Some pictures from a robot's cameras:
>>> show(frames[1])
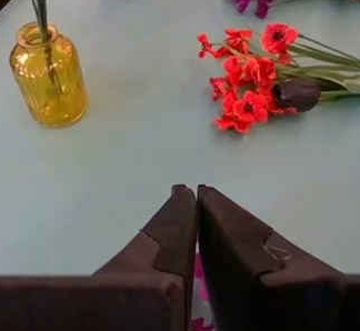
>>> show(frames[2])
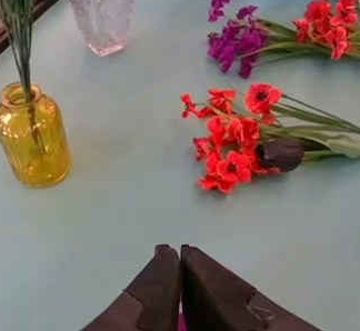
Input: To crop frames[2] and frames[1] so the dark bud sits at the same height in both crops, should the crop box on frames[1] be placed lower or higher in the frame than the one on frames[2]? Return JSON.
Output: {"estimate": "higher"}
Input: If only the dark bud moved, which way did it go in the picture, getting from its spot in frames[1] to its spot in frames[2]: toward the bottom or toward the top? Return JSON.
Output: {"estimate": "toward the bottom"}
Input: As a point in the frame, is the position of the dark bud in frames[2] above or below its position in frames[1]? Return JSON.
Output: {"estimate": "below"}
